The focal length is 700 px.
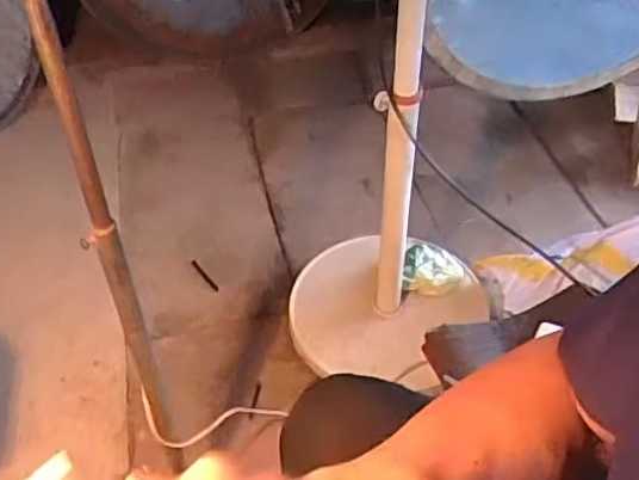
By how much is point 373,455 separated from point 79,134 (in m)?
0.30

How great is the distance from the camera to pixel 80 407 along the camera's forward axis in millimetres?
1123

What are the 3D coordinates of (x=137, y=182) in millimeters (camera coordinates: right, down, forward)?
(-391, -124, 1495)

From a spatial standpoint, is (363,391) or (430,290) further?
(430,290)

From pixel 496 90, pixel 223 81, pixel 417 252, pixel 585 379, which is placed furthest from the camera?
pixel 223 81

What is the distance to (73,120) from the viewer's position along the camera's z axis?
48.7 centimetres

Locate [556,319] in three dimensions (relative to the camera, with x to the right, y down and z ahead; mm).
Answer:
(281, 94, 853)

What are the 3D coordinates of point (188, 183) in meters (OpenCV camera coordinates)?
(-0.274, -0.119, 1.466)

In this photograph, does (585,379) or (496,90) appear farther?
(496,90)

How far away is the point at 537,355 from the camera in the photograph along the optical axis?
0.45 metres

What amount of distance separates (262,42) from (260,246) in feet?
1.55

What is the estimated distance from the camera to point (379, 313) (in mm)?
1146

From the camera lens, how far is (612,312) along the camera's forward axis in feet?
1.28

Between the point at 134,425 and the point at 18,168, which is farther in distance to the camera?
the point at 18,168

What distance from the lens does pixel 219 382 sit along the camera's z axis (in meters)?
1.16

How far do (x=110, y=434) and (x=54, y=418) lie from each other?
4.14 inches

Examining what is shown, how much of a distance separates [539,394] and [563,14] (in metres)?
1.07

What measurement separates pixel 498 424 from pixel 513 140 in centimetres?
110.2

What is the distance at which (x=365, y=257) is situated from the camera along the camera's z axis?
1239 mm

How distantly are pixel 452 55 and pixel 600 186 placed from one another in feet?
1.26

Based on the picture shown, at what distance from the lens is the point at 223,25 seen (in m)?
1.45

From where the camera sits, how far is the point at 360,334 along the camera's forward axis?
1.13 meters

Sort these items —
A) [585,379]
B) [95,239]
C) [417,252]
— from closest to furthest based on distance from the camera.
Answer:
[585,379] → [95,239] → [417,252]
